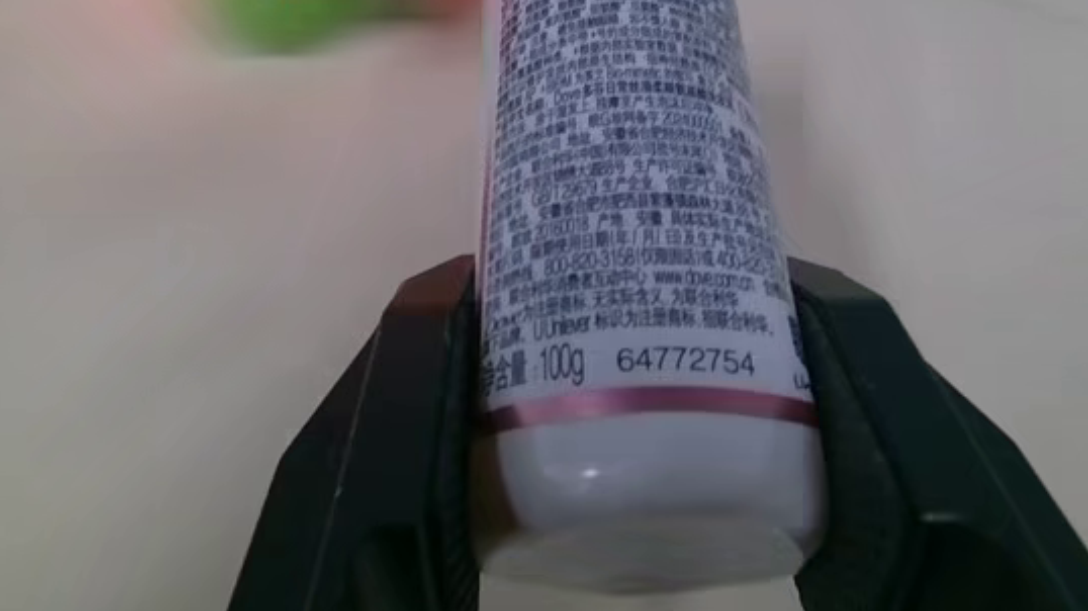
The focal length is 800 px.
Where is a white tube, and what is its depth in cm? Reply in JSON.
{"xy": [650, 452], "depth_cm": 6.1}
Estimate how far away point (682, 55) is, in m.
0.080
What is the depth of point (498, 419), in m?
0.067
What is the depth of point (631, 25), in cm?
8.0
